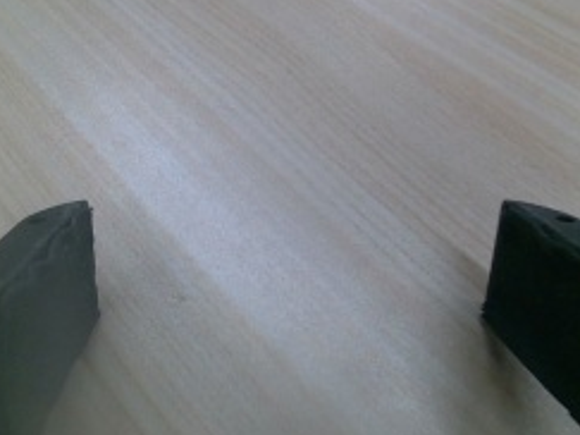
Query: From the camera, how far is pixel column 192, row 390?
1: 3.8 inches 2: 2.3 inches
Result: 1
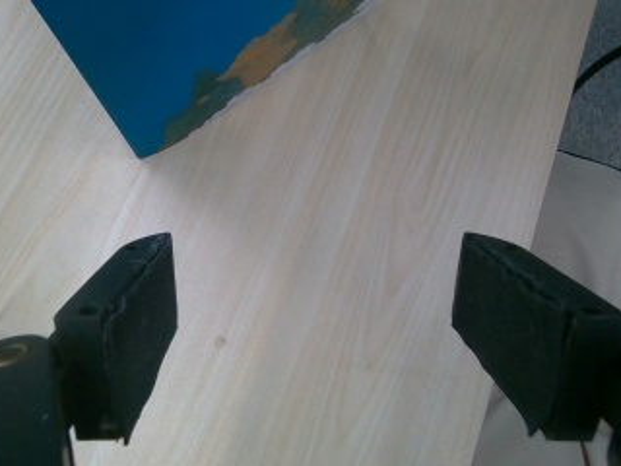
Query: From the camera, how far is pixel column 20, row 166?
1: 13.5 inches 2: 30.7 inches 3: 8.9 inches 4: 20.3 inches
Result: 3
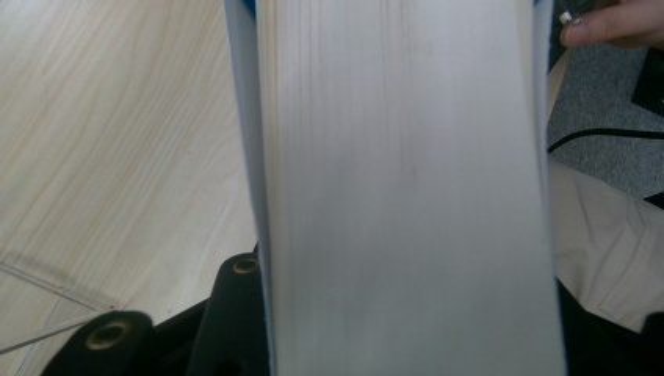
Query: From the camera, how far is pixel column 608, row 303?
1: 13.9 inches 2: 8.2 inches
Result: 1
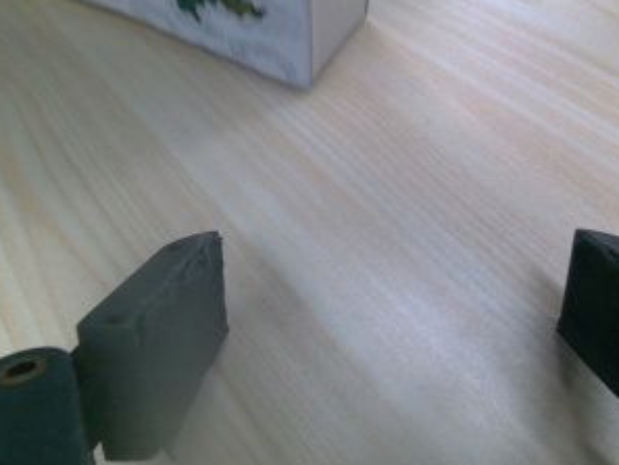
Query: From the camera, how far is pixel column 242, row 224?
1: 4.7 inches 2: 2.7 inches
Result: 1
